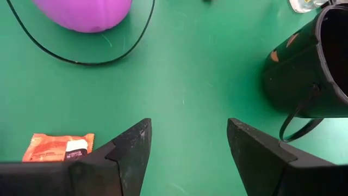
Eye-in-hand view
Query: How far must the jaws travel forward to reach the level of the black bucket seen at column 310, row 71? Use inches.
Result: 5.7 in.
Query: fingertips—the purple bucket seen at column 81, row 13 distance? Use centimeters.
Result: 21.7 cm.
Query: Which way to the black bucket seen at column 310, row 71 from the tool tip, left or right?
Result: Right.
